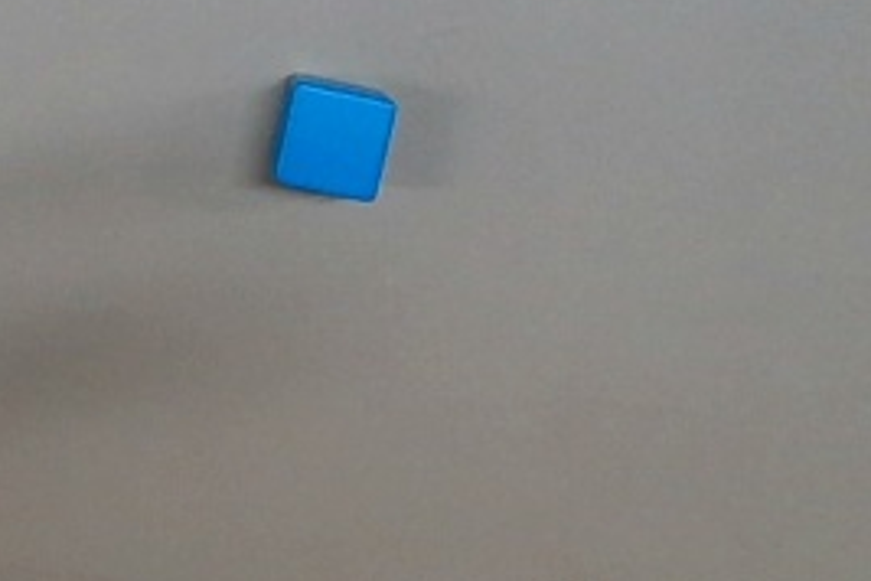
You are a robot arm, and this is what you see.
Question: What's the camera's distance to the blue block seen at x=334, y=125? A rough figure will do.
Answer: 60 cm

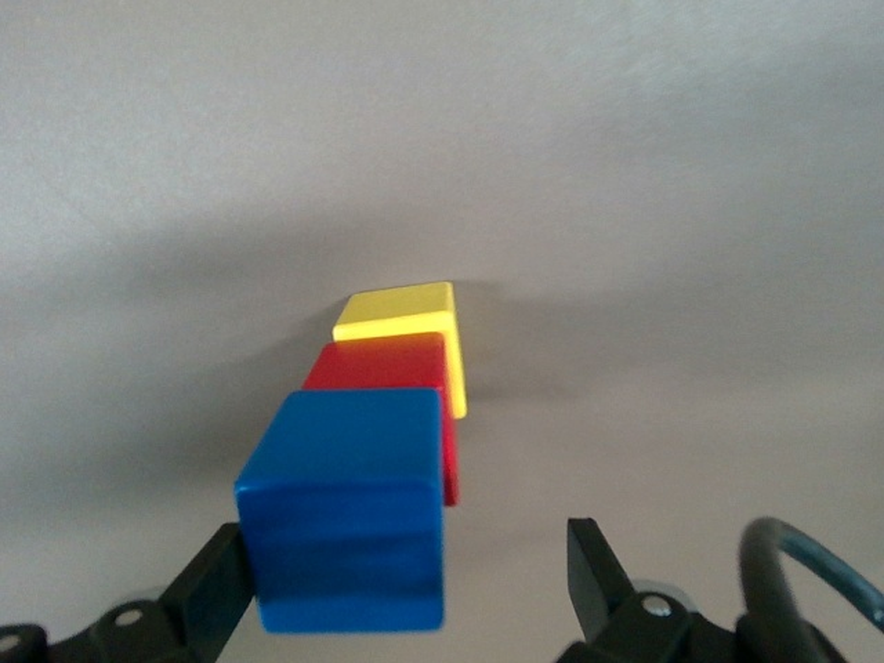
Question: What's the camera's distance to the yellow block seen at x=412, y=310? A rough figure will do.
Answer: 22 cm

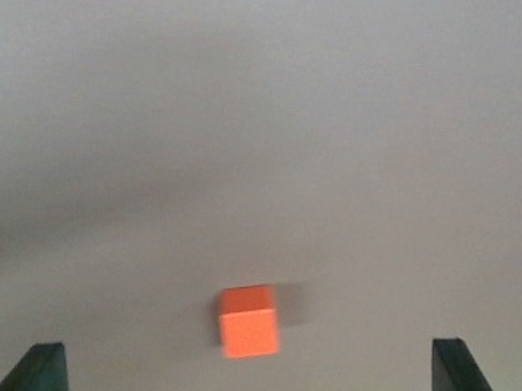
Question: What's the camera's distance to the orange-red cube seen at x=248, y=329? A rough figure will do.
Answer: 60 cm

